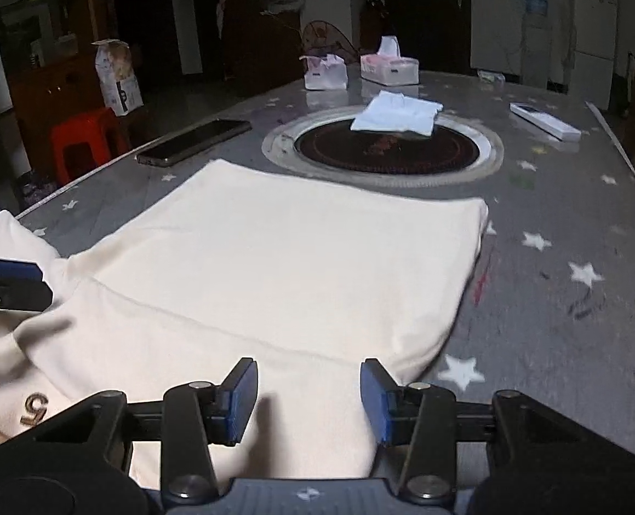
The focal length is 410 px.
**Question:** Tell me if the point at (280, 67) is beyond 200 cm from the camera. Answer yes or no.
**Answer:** yes

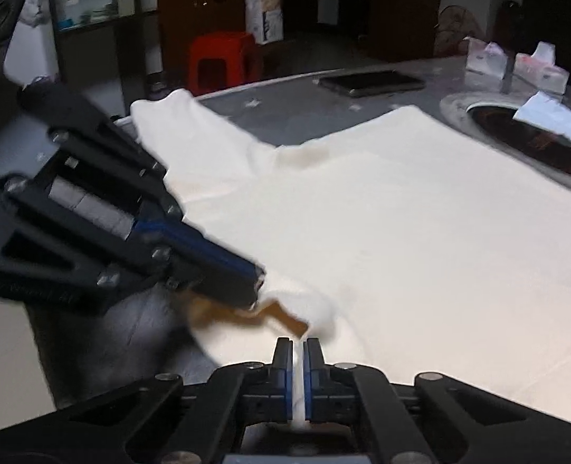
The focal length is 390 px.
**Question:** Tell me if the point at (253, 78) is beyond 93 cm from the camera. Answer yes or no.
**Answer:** yes

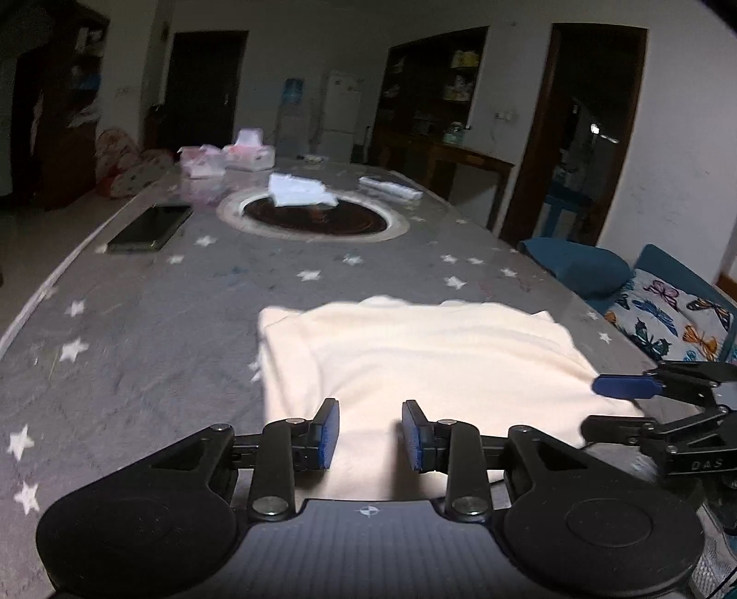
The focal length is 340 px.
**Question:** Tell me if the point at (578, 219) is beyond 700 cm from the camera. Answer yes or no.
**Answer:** no

